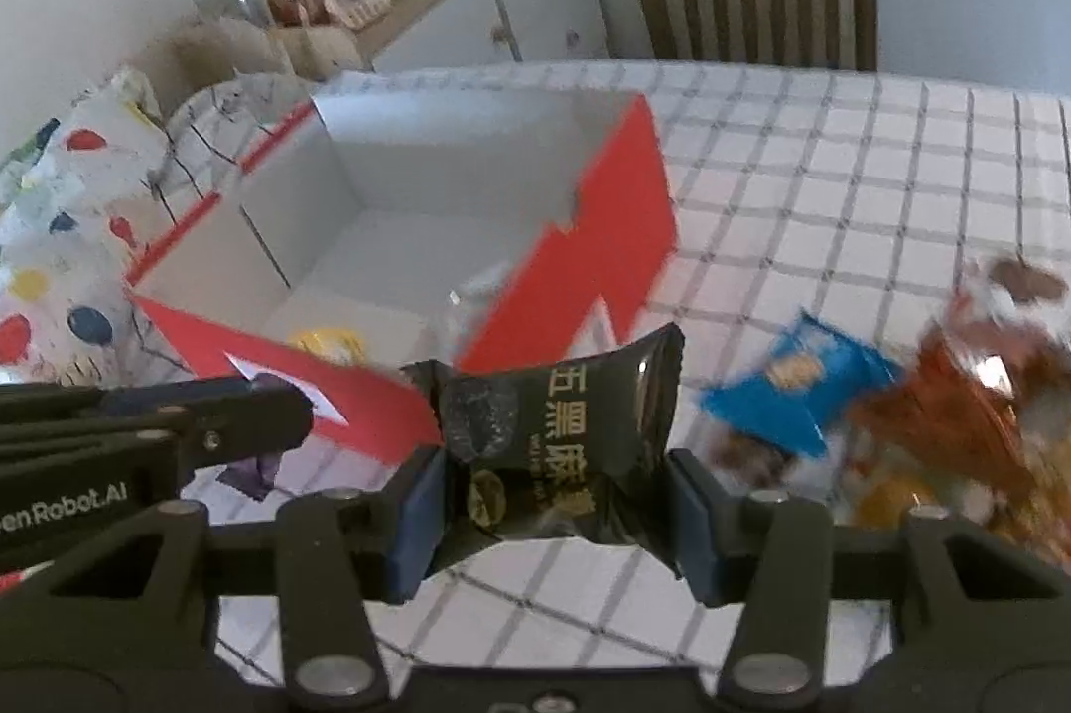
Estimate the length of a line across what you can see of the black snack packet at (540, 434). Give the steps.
Real size ≈ 4.2 cm
Edge pixels: (443, 434), (669, 434)
Apparent size = 669 - 443 = 226 px
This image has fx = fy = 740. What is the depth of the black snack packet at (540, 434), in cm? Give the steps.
Distance from the camera = focal length * real size / apparent size = 740 * 4.2 / 226 = 13.8 cm
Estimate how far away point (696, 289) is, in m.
0.423
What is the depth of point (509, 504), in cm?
12.8
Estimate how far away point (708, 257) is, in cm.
44.1
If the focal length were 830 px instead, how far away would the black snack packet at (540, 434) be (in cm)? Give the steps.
Distance from the camera = focal length * real size / apparent size = 830 * 4.2 / 226 = 15.4 cm
